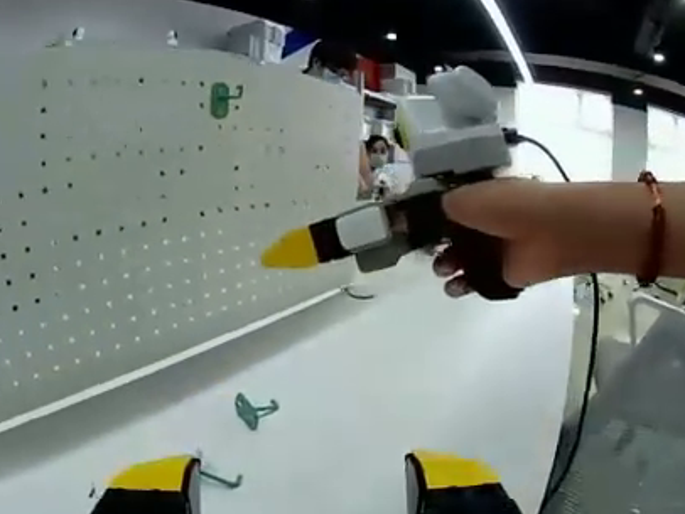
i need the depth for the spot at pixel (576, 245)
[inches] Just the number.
7.1
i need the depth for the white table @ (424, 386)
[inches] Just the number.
15.4
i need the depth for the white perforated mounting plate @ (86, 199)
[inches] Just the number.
10.8
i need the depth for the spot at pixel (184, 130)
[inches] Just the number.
13.8
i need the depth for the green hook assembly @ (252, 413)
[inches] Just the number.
11.8
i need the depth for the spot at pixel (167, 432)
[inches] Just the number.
11.0
